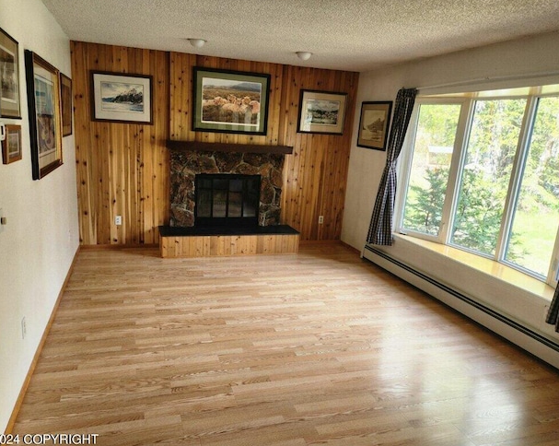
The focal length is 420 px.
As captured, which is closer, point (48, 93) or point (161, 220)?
point (48, 93)

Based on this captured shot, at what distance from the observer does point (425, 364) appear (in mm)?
3026

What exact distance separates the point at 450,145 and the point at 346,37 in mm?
1640

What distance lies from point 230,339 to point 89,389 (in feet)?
3.40

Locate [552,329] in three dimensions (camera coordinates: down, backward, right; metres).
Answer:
(0.78, -3.08, 1.99)

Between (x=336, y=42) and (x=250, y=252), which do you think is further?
(x=250, y=252)

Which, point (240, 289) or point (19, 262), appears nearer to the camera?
point (19, 262)

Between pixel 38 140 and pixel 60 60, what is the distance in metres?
1.54

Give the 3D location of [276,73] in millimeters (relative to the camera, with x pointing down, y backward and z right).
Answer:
(-1893, -5313, -36)

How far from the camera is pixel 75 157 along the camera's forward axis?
473 cm

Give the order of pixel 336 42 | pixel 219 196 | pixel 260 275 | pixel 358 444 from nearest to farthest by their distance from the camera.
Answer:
pixel 358 444 < pixel 336 42 < pixel 260 275 < pixel 219 196

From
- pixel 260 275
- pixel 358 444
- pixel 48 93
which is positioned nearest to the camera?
pixel 358 444

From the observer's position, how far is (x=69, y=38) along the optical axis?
435 cm

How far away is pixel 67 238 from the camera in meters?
4.11

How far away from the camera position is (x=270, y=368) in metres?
2.83

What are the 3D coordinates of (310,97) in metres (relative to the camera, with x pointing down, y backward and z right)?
(-1.65, -5.51, 0.41)

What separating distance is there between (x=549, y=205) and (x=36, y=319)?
391 centimetres

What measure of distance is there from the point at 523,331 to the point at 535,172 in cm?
132

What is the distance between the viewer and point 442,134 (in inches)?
175

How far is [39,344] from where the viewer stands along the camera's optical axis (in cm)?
278

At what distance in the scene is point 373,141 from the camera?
17.4 ft

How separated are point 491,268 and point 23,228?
12.0ft

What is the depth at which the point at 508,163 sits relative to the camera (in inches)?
150
